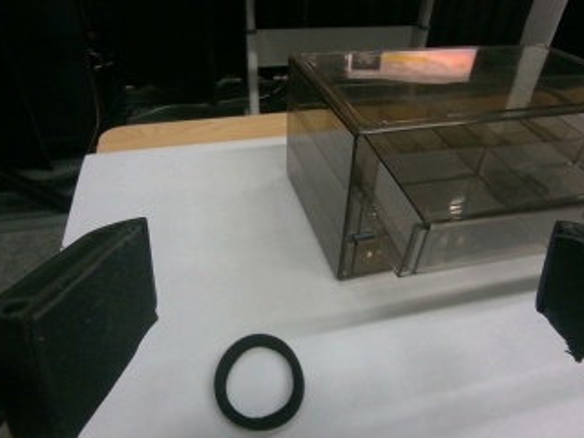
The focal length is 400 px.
<question>Work out how far point (298, 190) is from point (281, 413). Use millimeters. Format: JSON</question>
<answer>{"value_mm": 176}</answer>
<question>Does the camera see point (298, 190) from a shorter distance than point (409, 137)? Format: JSON</question>
<answer>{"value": false}</answer>
<question>How long would a straight line from point (438, 311) to point (15, 143) be, in millimeters? Format: JSON</question>
<answer>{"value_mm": 1333}</answer>
<question>Point (438, 311) nearer to the lens than point (15, 143)? Format: JSON</question>
<answer>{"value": true}</answer>
